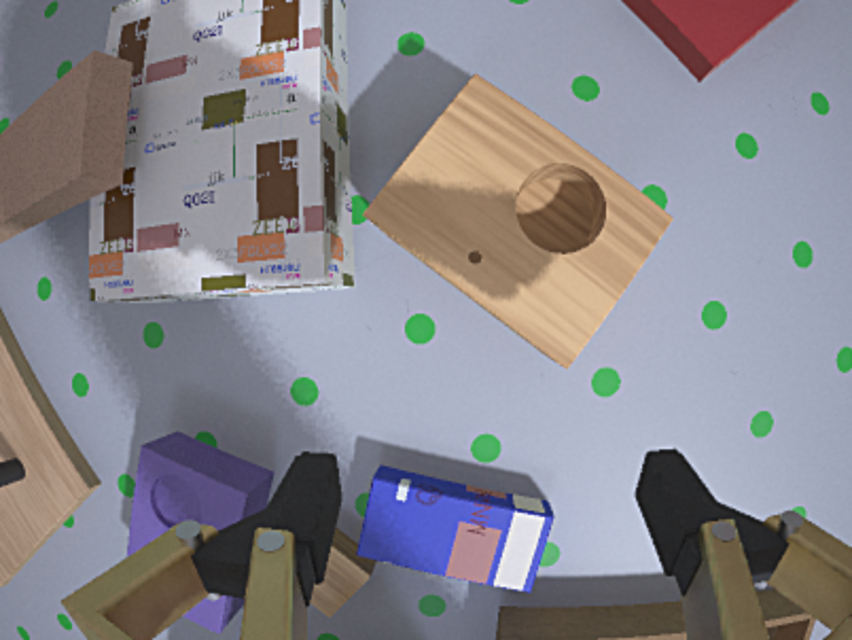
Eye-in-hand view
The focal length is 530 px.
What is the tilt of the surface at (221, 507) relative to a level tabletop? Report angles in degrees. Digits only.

0

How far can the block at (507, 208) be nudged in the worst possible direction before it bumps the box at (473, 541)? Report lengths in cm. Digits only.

6.2

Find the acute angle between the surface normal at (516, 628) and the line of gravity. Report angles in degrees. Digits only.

90

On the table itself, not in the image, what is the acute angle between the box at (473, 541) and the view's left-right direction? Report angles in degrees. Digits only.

13

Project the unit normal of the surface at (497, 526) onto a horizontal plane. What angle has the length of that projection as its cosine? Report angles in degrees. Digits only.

90

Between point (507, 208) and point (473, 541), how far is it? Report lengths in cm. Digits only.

13.2

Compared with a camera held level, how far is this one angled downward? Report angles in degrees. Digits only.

85

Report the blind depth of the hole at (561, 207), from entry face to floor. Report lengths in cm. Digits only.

2.2

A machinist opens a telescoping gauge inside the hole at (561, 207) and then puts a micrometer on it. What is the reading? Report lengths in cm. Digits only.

3.0

